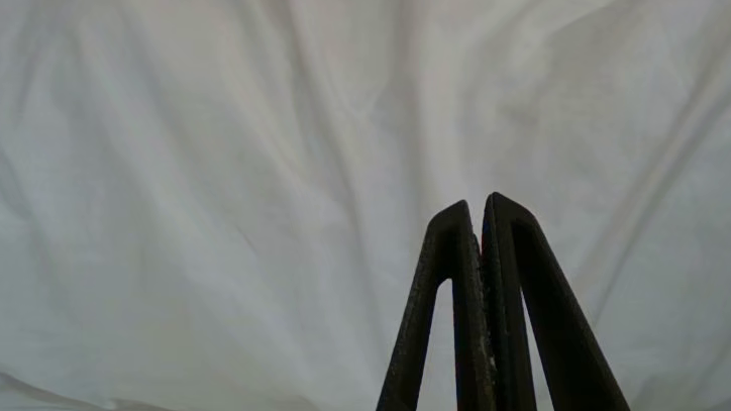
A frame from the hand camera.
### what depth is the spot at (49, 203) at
approx. 36 cm

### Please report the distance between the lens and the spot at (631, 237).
approx. 30 cm

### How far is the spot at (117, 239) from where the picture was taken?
approx. 35 cm

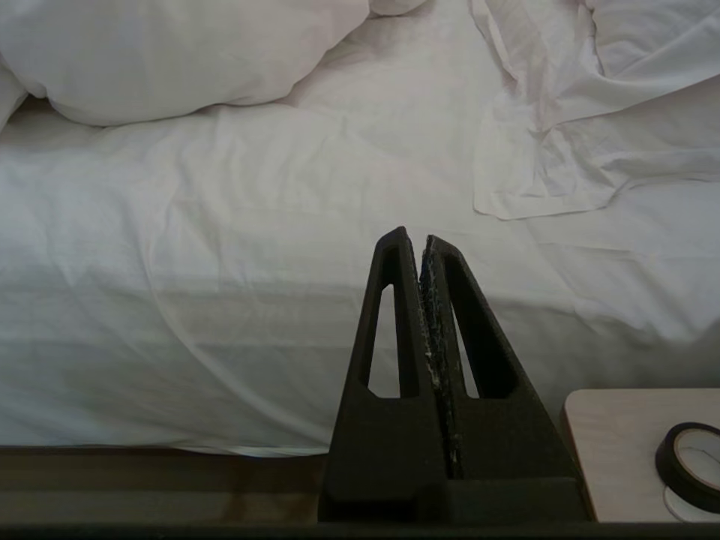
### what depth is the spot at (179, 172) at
approx. 49 cm

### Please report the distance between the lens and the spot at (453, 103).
approx. 57 cm

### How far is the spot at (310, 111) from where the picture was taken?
approx. 57 cm

